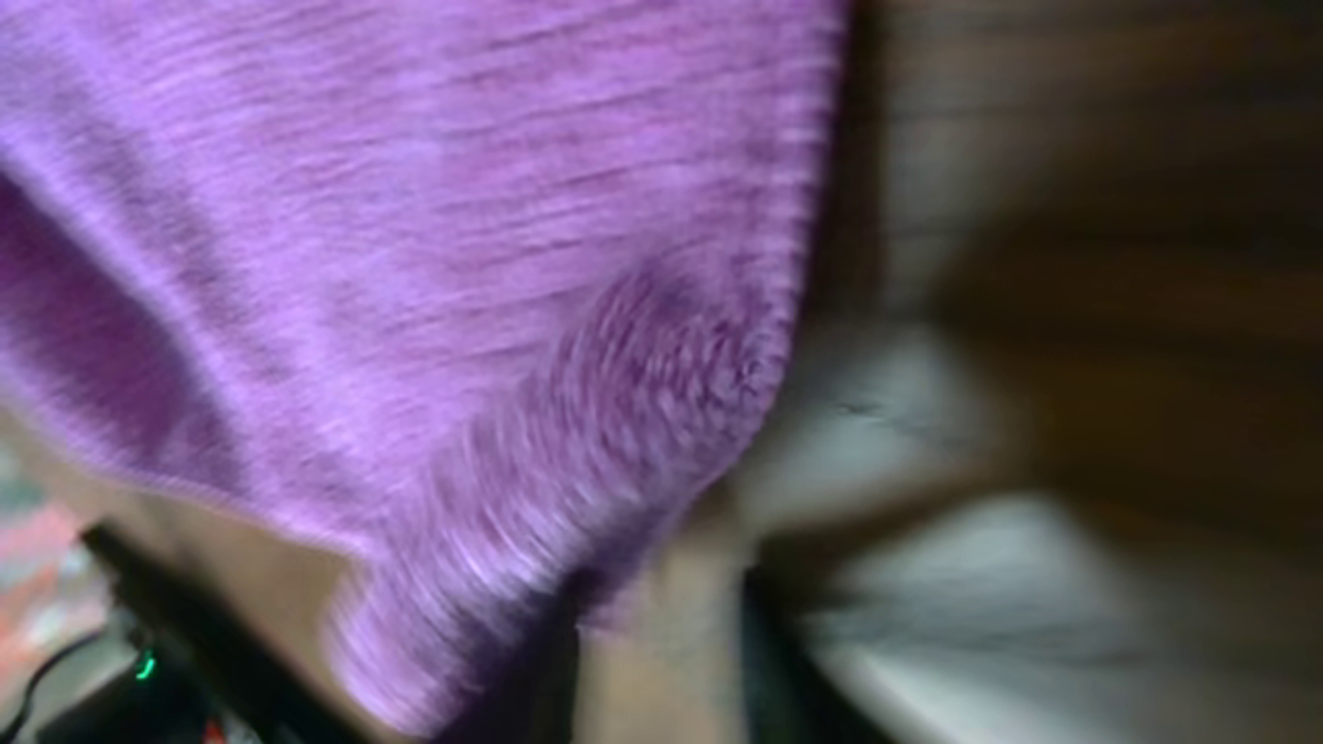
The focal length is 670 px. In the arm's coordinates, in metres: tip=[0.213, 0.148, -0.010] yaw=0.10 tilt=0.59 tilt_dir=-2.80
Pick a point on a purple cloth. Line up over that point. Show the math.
Purple cloth: at (402, 228)
Spot straight below the gripper: (680, 581)
Error right in the picture ~ -0.049 m
Error up in the picture ~ 0.044 m
Picture right, in the arm's axes = (cos(yaw), sin(yaw)) = (cos(0.10), sin(0.10)) = (0.995, 0.100)
Picture up, in the arm's axes = (-sin(yaw), cos(yaw)) = (-0.100, 0.995)
Move = error right * picture right + error up * picture up = -0.049 * (0.995, 0.100) + 0.044 * (-0.100, 0.995) = (-0.053, 0.039) m
New position = tip + move = (0.213, 0.148) + (-0.053, 0.039) = (0.160, 0.187) m
Length of the move = sqrt((-0.053)**2 + 0.039**2) = 0.066 m
Lined up to begin with (within 0.02 m)? 0.066 >= 0.02, so no
